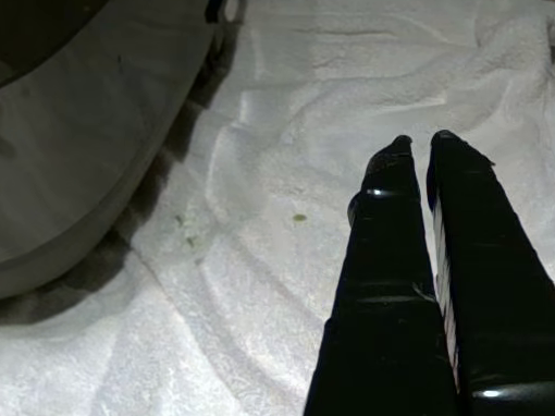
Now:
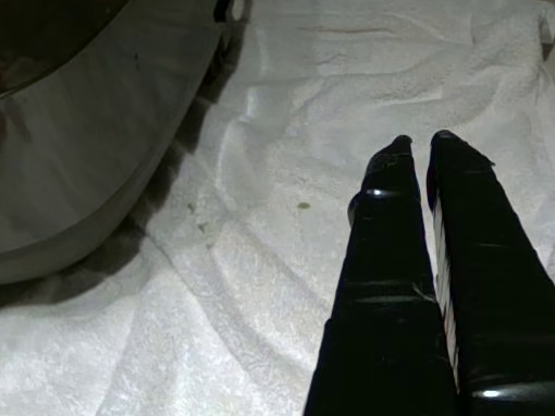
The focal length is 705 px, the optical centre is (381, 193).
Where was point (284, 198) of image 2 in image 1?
[279, 210]
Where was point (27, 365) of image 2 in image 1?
[0, 392]
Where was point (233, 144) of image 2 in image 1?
[225, 152]
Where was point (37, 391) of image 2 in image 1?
out of view
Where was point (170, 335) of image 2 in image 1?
[155, 359]
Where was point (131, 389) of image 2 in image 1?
out of view
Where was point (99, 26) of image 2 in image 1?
[77, 25]
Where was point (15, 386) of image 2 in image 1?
out of view
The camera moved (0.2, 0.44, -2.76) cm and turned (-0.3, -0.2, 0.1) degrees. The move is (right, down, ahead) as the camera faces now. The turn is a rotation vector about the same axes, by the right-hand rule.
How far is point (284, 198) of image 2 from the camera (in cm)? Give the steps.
Match in image 1: (279, 210)
Lens distortion: small
With the camera's turn undone = (279, 210) rotated by (0.3, 0.2, -0.1) degrees = (282, 206)
Parallax in y = 206 − 198 = 8 px, too small to triangulate
Depth by eye ≈ 45.7 cm
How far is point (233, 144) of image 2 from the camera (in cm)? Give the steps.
Match in image 1: (225, 152)
Lens distortion: small
With the camera's turn undone = (225, 152) rotated by (0.3, 0.2, -0.1) degrees = (227, 149)
Parallax in x = 227 − 233 = -6 px, too small to triangulate
Depth by eye ≈ 49.1 cm
